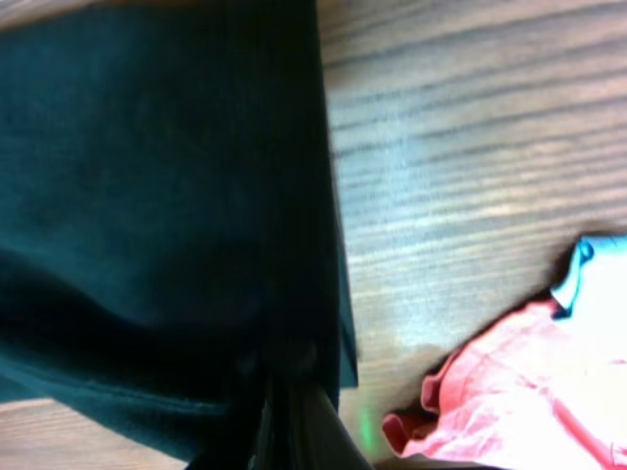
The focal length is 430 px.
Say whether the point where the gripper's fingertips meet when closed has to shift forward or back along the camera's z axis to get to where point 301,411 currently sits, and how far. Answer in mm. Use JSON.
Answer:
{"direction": "back", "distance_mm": 26}

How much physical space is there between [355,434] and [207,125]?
266mm

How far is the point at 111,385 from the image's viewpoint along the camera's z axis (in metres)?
0.188

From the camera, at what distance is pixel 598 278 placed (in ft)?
0.515

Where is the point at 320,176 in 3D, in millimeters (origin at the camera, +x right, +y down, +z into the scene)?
(2, -18, 131)

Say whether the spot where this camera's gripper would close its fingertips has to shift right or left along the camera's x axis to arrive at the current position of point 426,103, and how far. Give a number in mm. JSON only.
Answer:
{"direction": "right", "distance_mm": 39}

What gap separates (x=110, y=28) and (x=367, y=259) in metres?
0.115

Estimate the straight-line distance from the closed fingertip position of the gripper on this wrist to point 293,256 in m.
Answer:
0.060

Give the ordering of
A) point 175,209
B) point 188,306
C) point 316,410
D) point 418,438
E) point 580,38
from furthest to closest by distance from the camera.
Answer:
point 418,438 > point 188,306 > point 175,209 > point 580,38 > point 316,410

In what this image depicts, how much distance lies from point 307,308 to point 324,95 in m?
0.082

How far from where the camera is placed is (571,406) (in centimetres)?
25.1

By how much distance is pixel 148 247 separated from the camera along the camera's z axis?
142mm

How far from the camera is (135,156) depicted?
12.0 cm

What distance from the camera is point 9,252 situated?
0.142m

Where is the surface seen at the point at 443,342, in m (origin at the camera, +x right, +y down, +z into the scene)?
(0.063, 0.053, 0.213)

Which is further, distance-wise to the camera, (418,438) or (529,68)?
(418,438)

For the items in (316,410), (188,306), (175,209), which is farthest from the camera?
(188,306)

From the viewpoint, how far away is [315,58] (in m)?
0.107

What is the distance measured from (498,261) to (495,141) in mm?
57

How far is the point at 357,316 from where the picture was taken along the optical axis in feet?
0.643

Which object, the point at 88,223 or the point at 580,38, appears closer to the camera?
the point at 580,38

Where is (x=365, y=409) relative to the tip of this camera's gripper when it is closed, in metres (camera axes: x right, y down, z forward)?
(0.040, 0.077, 0.179)

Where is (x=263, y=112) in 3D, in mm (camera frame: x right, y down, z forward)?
(-14, -33, 114)

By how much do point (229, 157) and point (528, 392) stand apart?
0.212m

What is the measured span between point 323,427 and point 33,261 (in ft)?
0.433

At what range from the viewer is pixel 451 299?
187 mm
